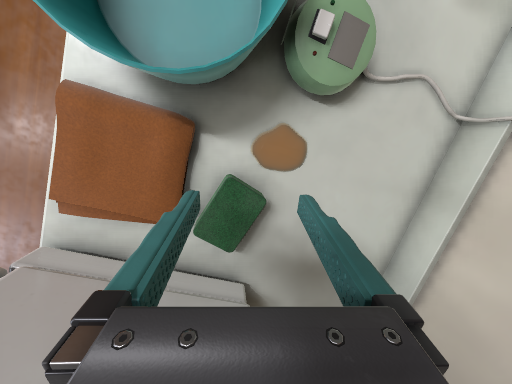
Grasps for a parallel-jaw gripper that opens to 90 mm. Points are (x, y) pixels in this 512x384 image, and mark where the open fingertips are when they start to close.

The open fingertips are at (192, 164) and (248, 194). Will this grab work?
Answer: No

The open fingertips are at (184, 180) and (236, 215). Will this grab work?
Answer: No

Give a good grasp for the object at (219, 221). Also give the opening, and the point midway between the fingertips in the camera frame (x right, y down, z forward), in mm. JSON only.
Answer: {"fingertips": [[203, 195], [254, 224]], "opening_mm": 87, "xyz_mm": [-38, 28, 296]}

